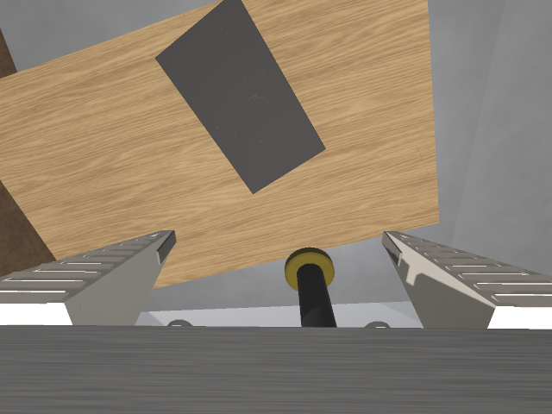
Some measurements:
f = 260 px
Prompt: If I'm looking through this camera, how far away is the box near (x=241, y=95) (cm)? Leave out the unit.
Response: 35.1

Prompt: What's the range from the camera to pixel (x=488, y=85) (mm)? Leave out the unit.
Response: 374

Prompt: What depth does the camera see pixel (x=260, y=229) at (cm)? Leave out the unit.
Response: 46.6

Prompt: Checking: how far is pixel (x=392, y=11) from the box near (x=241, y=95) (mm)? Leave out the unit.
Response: 223

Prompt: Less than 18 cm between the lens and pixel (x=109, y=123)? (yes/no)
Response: no

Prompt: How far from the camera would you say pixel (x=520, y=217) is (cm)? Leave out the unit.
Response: 45.2

